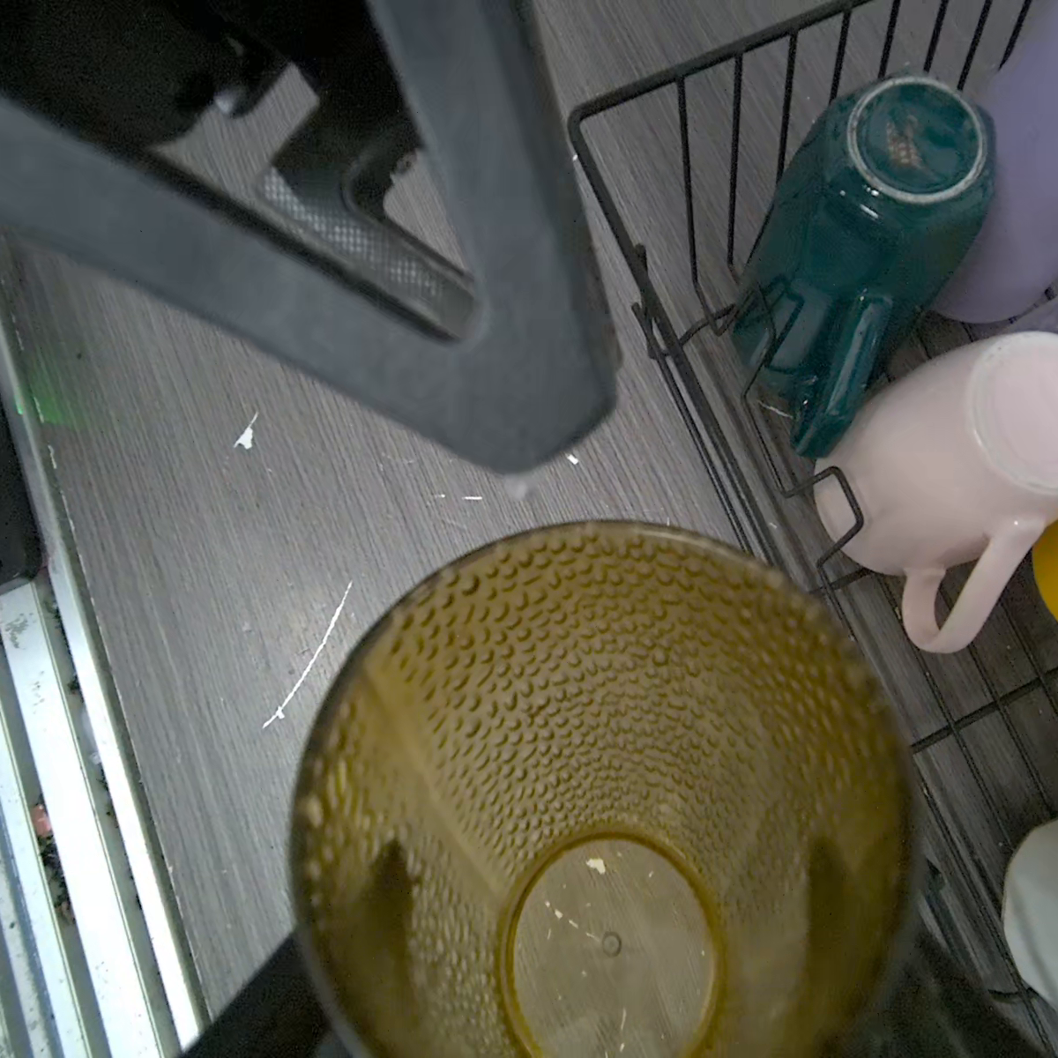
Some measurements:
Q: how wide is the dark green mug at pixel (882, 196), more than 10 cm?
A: No.
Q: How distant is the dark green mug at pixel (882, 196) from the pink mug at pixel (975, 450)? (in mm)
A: Approximately 85 mm.
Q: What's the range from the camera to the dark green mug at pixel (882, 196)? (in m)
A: Approximately 0.197 m.
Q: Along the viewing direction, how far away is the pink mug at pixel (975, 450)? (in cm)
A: Approximately 19.2 cm.
